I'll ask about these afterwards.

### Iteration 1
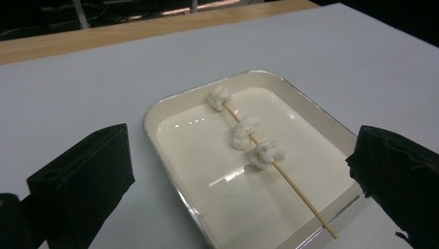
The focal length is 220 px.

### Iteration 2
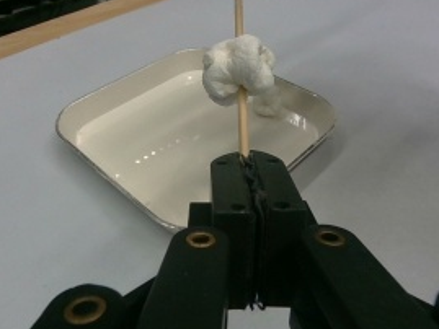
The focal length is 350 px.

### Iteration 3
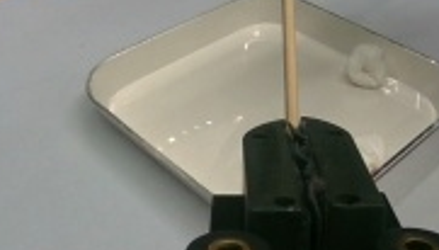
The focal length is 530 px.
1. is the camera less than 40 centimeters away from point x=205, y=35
yes
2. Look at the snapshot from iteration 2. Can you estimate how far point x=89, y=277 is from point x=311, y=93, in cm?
Around 18.7 centimeters, point to point.
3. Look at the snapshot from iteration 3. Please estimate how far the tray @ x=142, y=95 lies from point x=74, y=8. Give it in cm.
Somewhere around 11.5 centimeters.
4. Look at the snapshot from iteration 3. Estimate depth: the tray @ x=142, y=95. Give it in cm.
I'd estimate 28.4 centimeters.
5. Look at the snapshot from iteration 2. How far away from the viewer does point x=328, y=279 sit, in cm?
Close to 6.1 centimeters.
